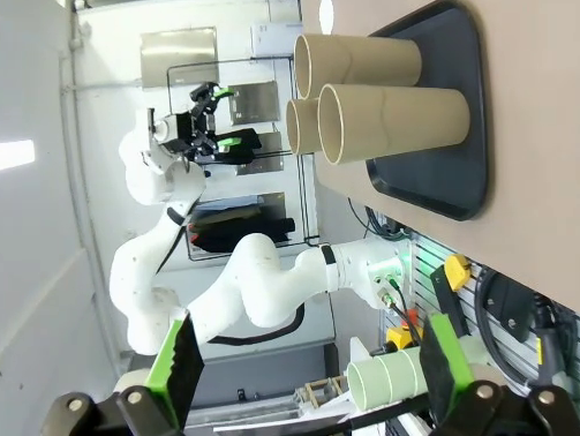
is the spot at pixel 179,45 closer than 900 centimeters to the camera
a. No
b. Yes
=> b
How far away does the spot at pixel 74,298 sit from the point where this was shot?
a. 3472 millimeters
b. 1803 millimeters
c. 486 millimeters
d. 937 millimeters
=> a
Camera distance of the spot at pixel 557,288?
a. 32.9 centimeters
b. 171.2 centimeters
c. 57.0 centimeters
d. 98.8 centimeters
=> a
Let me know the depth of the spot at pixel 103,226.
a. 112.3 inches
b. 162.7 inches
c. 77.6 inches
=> b
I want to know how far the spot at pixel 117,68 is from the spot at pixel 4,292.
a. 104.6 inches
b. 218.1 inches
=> a
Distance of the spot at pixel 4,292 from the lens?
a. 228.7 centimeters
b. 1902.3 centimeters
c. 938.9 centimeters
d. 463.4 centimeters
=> a
